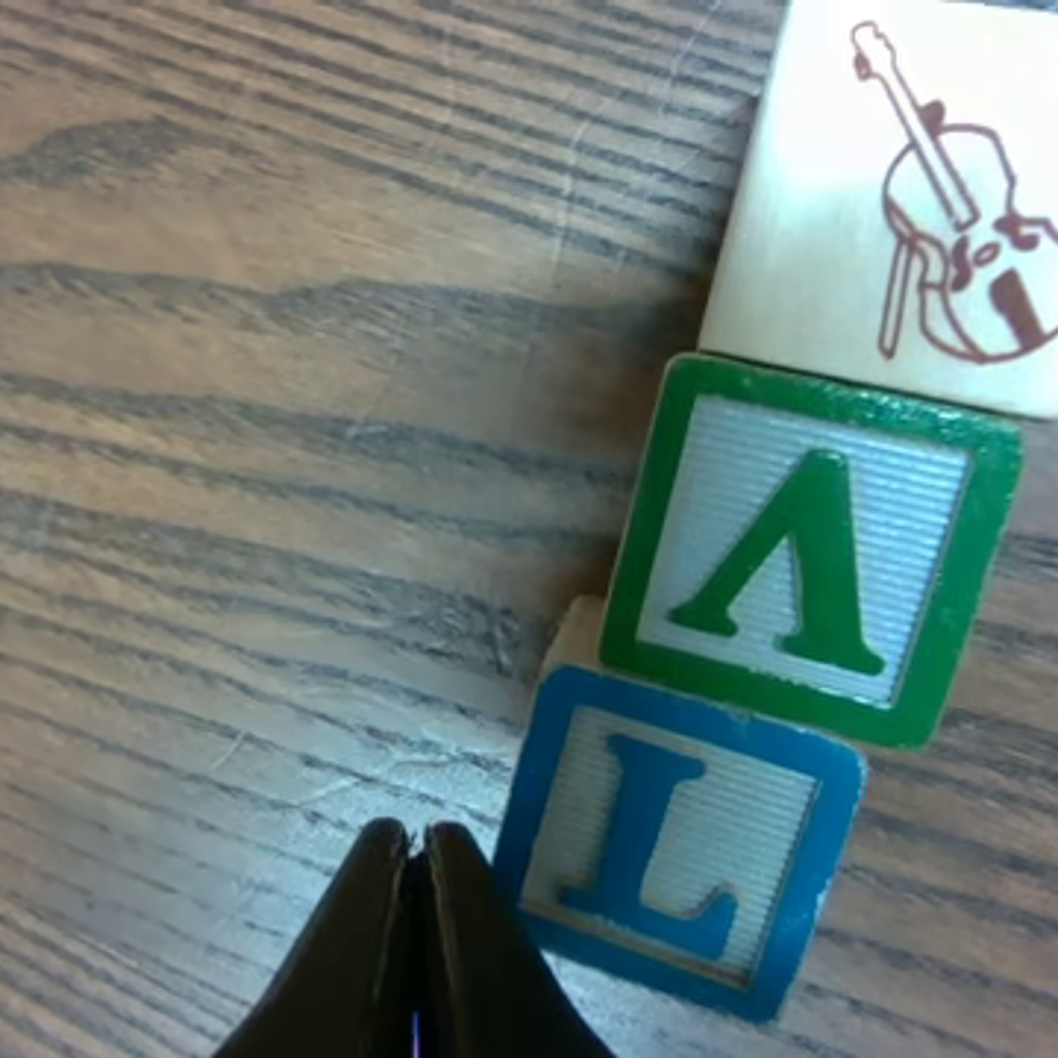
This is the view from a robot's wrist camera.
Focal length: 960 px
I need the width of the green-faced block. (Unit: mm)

About 29 mm.

